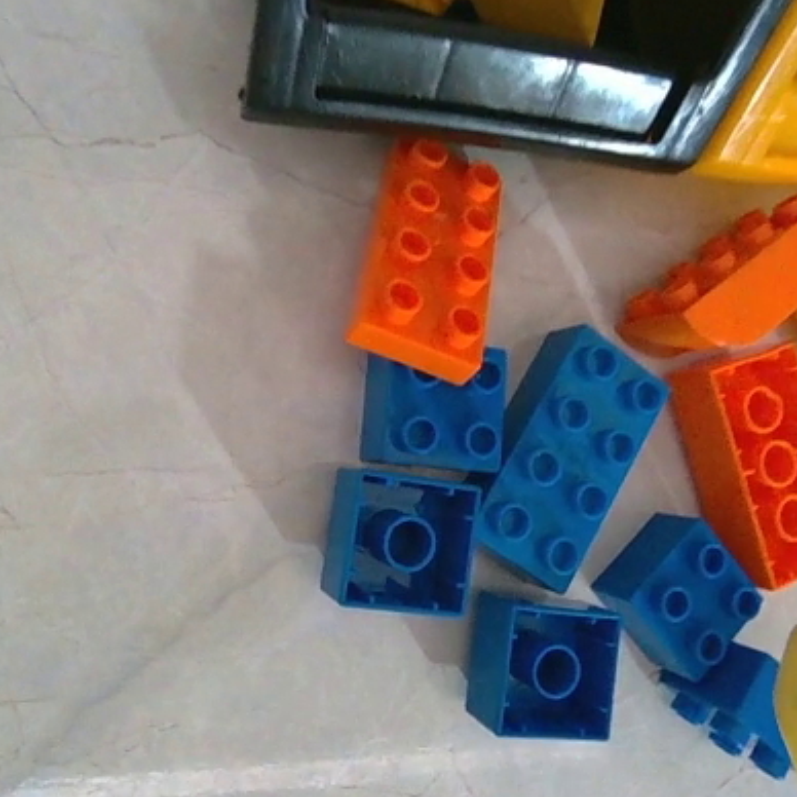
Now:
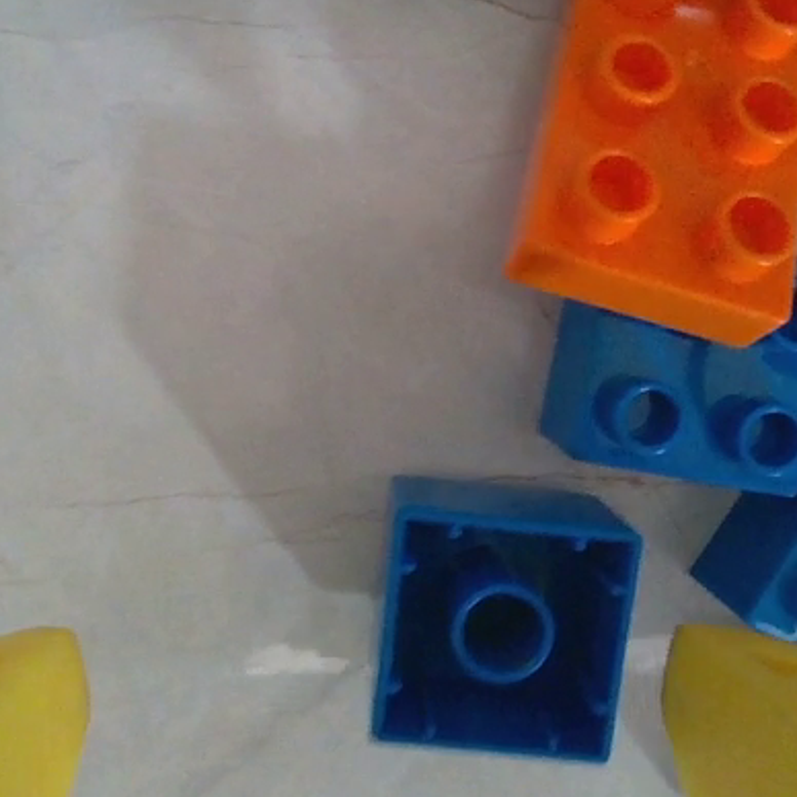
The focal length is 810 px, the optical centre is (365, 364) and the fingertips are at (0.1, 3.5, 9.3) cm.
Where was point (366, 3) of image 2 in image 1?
[265, 186]
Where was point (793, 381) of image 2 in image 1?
[488, 407]
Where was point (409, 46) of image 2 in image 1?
[289, 212]
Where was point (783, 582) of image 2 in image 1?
[486, 509]
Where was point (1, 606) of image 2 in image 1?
[0, 544]
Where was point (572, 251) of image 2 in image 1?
[381, 327]
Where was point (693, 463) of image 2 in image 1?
[445, 456]
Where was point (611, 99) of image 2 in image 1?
[399, 256]
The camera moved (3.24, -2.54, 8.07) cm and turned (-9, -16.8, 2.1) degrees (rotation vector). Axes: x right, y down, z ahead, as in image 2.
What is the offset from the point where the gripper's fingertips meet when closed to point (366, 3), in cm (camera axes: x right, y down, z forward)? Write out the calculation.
In image 1: (265, 186)
Lens distortion: small
Corrected for the turn = (265, 186) rotated by (9, 16.8, -2.1) degrees = (496, 44)
Disparity in x = 496 - 366 = 130 px
Pixels from centre = 496 - 365 = 131 px
Depth = (focal length × move right - pixels from centre × move ahead) / disparity = (810 × 3.24 - 131 × 8.07) / 130 = (2624.4 - 1057.17) / 130 = 1567.23 / 130 = 12.1 cm
Right of the camera = (x - centre x) × depth / focal length = (366 - 365) × 12.1 / 810 = 0.0 cm
Down from the camera = (y - centre y) × depth / focal length = (3 - 364) × 12.1 / 810 = -5.4 cm
Offset = (right, down, depth) - fingertips = (0.0, -5.4, 12.1) - (0.1, 3.5, 9.3) = (-0.1, -8.9, 2.8) cm
Would the fingertips close on that exact spot? no
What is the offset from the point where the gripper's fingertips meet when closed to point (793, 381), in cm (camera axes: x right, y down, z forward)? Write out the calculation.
In image 1: (488, 407)
Lens distortion: small
Corrected for the turn = (488, 407) rotated by (9, 16.8, -2.1) degrees = (751, 267)
Disparity in y = 267 - 381 = -114 px
Pixels from centre = 267 - 364 = -97 px
Depth = (focal length × move down - pixels from centre × move ahead) / disparity = (810 × (-2.54) - (-97) × 8.07) / (-114) = (-2057.4 - (-782.79)) / (-114) = -1274.61 / (-114) = 11.2 cm
Right of the camera = (x - centre x) × depth / focal length = (793 - 365) × 11.2 / 810 = 5.9 cm
Down from the camera = (y - centre y) × depth / focal length = (381 - 364) × 11.2 / 810 = 0.2 cm
Offset = (right, down, depth) - fingertips = (5.9, 0.2, 11.2) - (0.1, 3.5, 9.3) = (5.8, -3.3, 1.9) cm
Would the fingertips close on that exact spot? no
